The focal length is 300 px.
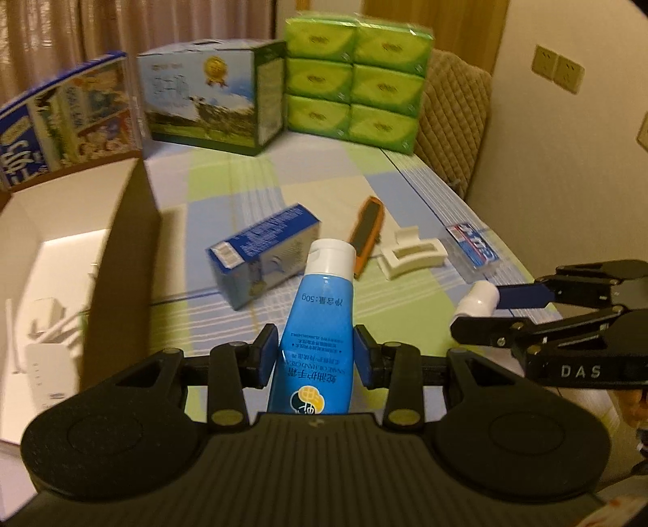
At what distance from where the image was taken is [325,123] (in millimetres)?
556

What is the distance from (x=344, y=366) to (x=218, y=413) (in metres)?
0.082

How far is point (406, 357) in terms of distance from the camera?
0.093 meters

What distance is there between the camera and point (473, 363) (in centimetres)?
8.1

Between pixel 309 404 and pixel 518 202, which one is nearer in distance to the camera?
pixel 309 404

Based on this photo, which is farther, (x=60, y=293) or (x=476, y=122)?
(x=476, y=122)

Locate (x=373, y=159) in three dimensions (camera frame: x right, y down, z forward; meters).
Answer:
(0.107, -0.184, 0.538)

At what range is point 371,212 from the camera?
40.3cm

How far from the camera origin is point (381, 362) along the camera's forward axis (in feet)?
0.345

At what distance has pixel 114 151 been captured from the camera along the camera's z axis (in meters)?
0.435

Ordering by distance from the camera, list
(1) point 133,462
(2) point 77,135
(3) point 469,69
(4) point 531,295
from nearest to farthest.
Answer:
(1) point 133,462 → (4) point 531,295 → (2) point 77,135 → (3) point 469,69

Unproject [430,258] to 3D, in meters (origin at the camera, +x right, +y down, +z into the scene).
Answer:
(0.140, 0.002, 0.353)

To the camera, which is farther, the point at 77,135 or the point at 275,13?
the point at 275,13

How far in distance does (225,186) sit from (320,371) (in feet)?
1.279

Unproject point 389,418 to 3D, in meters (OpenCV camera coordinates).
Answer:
(0.017, 0.037, 0.061)

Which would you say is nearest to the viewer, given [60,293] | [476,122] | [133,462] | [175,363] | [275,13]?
[133,462]

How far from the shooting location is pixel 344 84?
1.596 feet

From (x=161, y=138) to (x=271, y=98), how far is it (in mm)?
259

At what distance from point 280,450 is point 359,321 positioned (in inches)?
10.53

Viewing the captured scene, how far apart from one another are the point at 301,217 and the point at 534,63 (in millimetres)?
861

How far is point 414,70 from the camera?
0.430 metres

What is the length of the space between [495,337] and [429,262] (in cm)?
21.1

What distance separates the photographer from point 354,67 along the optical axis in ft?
1.502
